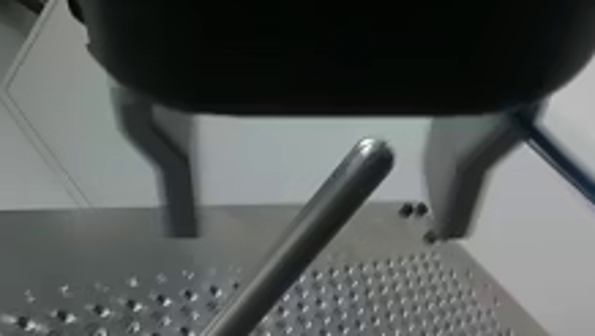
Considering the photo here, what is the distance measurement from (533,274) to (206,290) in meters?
0.799

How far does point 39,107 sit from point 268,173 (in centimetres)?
57.4

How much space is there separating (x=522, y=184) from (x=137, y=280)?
2.740 ft

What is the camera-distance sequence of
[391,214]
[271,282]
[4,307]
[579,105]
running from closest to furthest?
[271,282] < [4,307] < [391,214] < [579,105]

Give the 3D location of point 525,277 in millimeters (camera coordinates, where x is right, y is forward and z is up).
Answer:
(305, 1128, -147)

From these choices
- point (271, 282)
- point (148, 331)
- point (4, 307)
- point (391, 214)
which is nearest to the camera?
point (271, 282)

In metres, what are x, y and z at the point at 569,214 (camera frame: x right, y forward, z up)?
(0.352, 1.096, -0.060)

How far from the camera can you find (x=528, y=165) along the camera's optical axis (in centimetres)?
112.7

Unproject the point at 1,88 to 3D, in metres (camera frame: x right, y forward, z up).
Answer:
(-0.627, 1.734, 0.168)

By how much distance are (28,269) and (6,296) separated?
2.2cm

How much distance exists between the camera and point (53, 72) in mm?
1635

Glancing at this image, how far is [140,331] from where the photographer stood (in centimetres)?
35.5

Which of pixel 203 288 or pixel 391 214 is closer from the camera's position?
pixel 203 288

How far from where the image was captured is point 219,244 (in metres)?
0.457

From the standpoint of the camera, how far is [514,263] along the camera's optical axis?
113.5 cm

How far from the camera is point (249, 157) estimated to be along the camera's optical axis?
1381 millimetres

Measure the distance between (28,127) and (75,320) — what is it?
1.423m

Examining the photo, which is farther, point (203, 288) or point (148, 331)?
point (203, 288)

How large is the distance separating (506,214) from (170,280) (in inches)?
32.14

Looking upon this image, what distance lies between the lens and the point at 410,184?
1220mm

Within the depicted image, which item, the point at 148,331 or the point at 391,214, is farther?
the point at 391,214

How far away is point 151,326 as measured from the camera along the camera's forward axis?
364 mm

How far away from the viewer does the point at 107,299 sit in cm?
35.9
